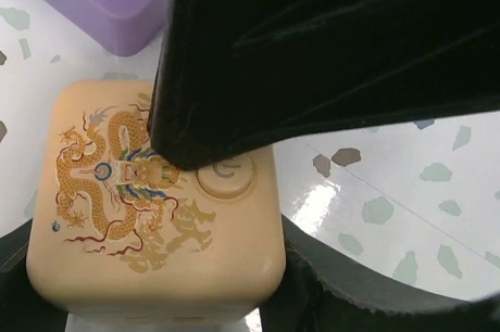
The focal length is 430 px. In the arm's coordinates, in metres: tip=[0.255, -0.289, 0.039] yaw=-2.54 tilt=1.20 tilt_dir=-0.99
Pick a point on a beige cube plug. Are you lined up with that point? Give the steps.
Beige cube plug: pixel (141, 241)
Where the gripper would land, going straight down: (165, 206)
Gap right in the picture ~ -0.005 m
Gap up in the picture ~ -0.018 m
Picture right, in the arm's axes = (cos(yaw), sin(yaw)) = (cos(-2.54), sin(-2.54)) = (-0.824, -0.566)
Picture up, in the arm's axes = (-sin(yaw), cos(yaw)) = (0.566, -0.824)
Move = gap right * picture right + gap up * picture up = -0.005 * (-0.824, -0.566) + (-0.018) * (0.566, -0.824) = (-0.006, 0.018) m
New position = tip + move = (0.255, -0.289) + (-0.006, 0.018) = (0.249, -0.271) m
Length of the move = sqrt((-0.006)**2 + 0.018**2) = 0.019 m
Lined up (within 0.02 m)? 0.019 < 0.02, so yes
